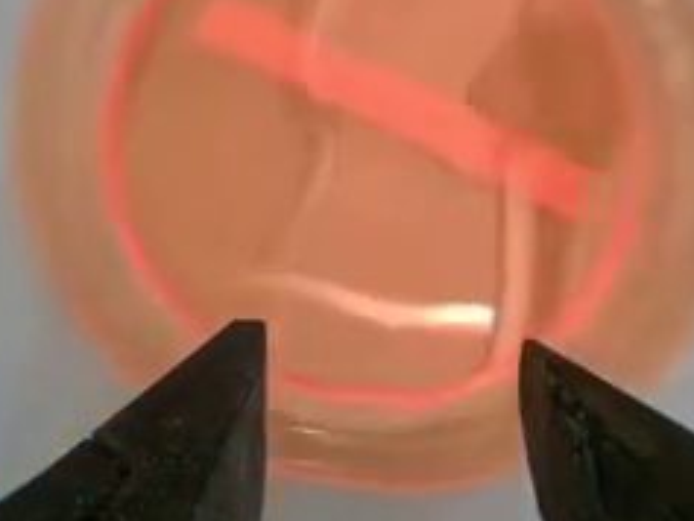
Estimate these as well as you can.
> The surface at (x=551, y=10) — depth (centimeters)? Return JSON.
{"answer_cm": 22.0}
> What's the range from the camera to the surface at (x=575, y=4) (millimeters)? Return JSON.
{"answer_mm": 221}
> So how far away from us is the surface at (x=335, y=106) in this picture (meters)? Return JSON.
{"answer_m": 0.210}
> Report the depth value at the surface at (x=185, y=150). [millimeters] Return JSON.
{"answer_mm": 204}
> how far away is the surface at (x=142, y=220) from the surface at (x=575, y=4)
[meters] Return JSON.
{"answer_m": 0.111}
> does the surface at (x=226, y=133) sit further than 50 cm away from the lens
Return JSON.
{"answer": false}
